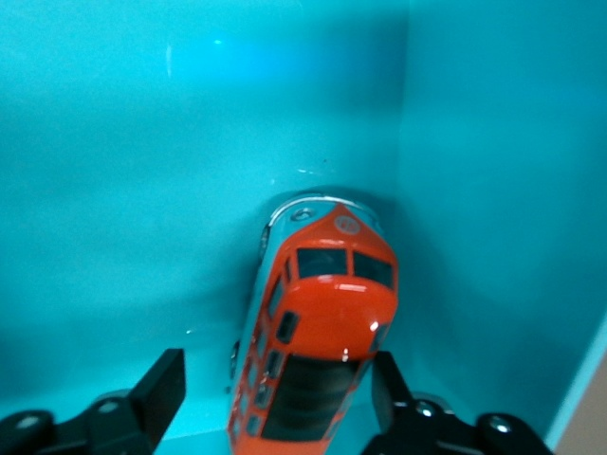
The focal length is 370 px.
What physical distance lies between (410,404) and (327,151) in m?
0.104

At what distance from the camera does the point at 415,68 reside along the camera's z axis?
0.479 ft

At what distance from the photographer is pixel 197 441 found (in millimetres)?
226

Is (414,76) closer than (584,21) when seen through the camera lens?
No

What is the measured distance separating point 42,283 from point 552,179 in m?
0.200

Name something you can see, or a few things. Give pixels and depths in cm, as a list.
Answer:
- box floor [190,142]: 14.9 cm
- bus [327,303]: 11.9 cm

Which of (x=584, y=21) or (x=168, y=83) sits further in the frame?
(x=168, y=83)

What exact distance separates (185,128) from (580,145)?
0.428ft

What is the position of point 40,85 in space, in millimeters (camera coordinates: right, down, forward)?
(-96, -52, 131)

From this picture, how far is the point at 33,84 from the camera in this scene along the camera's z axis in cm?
13.0

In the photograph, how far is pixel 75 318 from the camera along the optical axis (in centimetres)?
17.5

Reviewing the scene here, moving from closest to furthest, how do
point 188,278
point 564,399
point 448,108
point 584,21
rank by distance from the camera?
1. point 584,21
2. point 564,399
3. point 448,108
4. point 188,278

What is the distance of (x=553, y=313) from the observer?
0.343ft

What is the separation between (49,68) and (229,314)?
0.130 m

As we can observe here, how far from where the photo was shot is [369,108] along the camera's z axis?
15.7 cm

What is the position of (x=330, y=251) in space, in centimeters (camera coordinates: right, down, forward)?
(0.8, 0.8, 12.6)

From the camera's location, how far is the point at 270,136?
0.506ft

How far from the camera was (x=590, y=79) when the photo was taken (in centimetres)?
8.4
